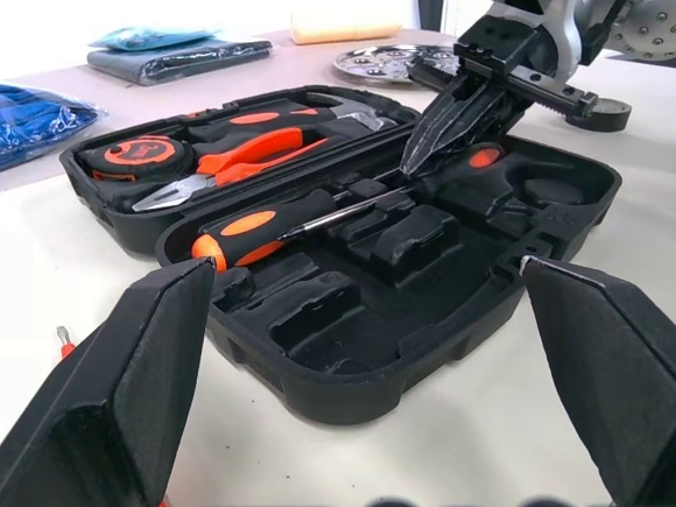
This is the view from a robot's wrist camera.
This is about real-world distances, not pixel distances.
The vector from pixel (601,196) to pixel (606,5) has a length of 10.4 cm.
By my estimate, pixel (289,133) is 31.1 cm from the camera.
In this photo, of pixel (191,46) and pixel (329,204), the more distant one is pixel (191,46).
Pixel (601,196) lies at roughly 25.5 cm from the camera.
